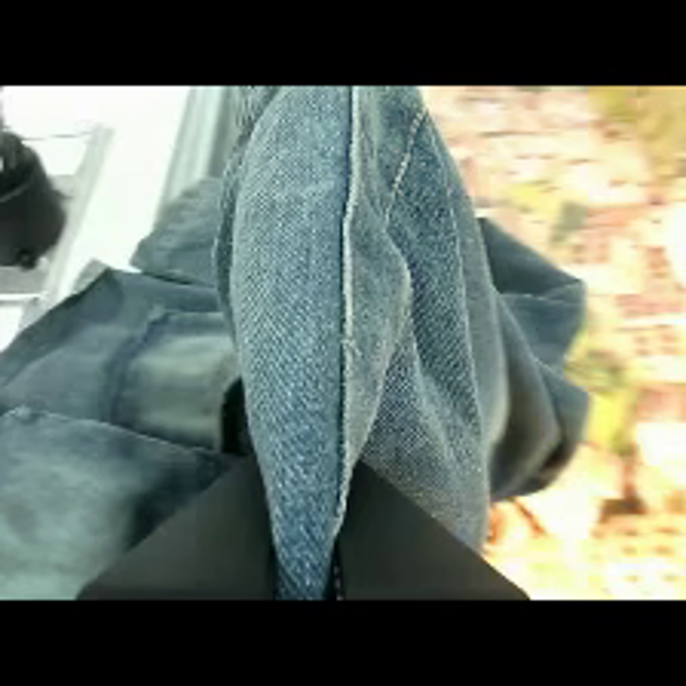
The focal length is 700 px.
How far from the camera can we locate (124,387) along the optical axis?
1.694ft

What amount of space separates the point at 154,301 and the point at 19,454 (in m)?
0.178

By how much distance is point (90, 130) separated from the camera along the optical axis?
0.773 metres

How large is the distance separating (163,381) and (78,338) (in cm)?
9.0

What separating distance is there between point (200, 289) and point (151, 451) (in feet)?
0.559

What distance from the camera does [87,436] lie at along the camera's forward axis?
46.0cm

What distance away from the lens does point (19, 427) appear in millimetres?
467

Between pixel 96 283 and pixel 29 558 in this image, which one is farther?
pixel 96 283

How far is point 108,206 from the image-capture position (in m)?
0.692

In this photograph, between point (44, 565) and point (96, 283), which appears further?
point (96, 283)

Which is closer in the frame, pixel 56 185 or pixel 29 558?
pixel 29 558

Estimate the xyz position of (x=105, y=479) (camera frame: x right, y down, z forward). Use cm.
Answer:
(-12.2, 6.3, 44.5)

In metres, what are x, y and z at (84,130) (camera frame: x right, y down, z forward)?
(-0.235, -0.276, 0.774)

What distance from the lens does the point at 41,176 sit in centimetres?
64.5

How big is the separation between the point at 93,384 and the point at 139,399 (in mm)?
39

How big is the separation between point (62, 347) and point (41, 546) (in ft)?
0.585

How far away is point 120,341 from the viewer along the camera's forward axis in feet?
1.805

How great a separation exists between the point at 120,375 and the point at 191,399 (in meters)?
0.063

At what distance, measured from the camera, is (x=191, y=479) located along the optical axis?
1.476 ft

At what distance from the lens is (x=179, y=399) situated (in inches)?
19.85

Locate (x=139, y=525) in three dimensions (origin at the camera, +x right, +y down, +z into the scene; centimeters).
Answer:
(-9.9, 9.0, 43.6)
